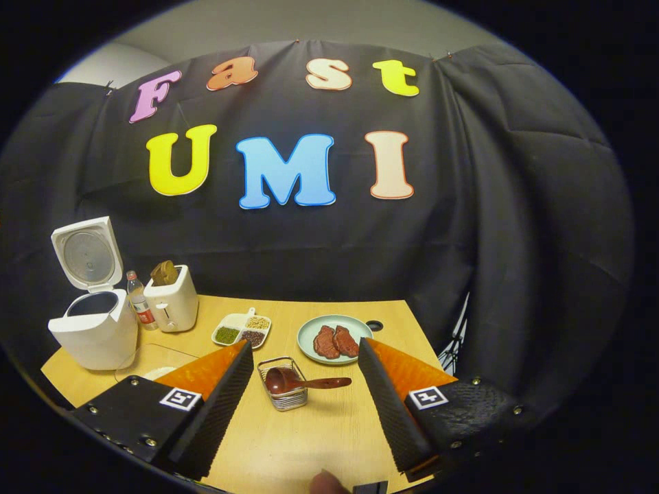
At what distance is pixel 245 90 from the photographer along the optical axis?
0.589m

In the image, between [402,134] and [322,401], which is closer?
[322,401]

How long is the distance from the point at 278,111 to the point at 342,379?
878 mm

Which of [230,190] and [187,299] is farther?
[230,190]

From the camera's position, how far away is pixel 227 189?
27.48 inches

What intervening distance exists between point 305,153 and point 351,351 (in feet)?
2.279

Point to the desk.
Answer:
(338,439)

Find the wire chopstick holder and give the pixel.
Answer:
[281, 396]

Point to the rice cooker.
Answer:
(84, 323)

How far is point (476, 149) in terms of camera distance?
2.132ft

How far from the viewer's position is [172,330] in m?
0.487

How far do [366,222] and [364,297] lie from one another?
12.93 inches

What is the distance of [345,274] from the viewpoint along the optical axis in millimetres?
812

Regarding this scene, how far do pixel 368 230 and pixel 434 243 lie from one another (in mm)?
267

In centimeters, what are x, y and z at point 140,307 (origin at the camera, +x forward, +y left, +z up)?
(44.2, 54.5, -20.2)

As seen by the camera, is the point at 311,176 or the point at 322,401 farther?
the point at 311,176

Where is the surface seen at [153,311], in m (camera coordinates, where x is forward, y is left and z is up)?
(0.448, 0.488, -0.206)

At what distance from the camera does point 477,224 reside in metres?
0.700

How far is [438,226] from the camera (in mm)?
769

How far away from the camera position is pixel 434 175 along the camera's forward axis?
2.432 feet
